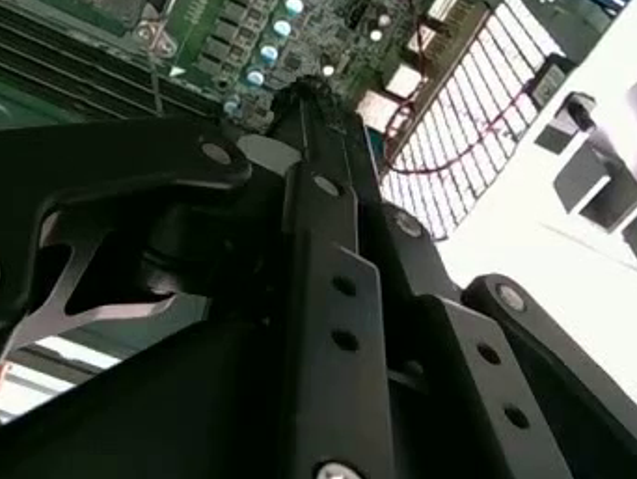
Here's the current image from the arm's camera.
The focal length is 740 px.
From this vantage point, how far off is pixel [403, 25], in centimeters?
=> 34.6 centimeters
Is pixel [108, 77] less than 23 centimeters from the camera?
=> no
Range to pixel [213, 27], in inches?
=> 13.6 inches
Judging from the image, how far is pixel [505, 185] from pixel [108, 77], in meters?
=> 0.218 meters
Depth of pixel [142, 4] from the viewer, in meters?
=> 0.335 meters
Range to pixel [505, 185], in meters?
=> 0.224 meters
